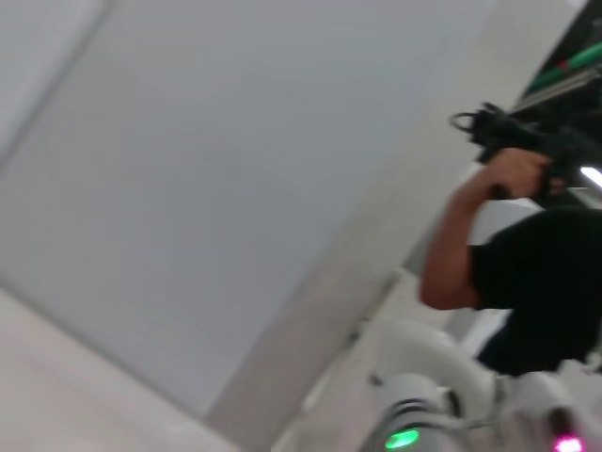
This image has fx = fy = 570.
depth of the point at (131,266)
Measure in cm. Digits only. -> 69.7
Quick one: depth of the point at (33,54), in cm? Digits only. -> 64.2
The point at (89,66) from the point at (57,154), distance, in cm? Digits only. -> 11.0
Judging from the image, how far is the point at (131,266) from the point at (217,223), in cm? Digits only. -> 11.6
Guess how far the point at (257,340) is from the lens. Measure in cm. Digits only. -> 75.2
More than 30 cm between the camera and the point at (144,379)? Yes or no? -> yes
Quick one: depth of the point at (89,66), in cm? Digits only. -> 67.2
I'm checking: the point at (57,154) further than 93 cm from the camera? Yes or no? -> no
